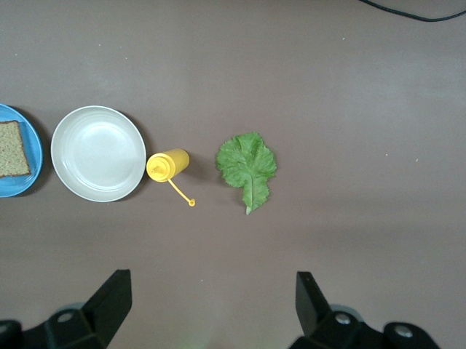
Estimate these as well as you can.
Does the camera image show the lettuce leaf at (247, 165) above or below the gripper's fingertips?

above

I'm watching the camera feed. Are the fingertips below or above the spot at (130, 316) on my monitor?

above

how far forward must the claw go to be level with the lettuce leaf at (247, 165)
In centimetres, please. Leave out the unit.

42.1

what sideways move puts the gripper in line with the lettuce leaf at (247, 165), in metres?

right by 0.040

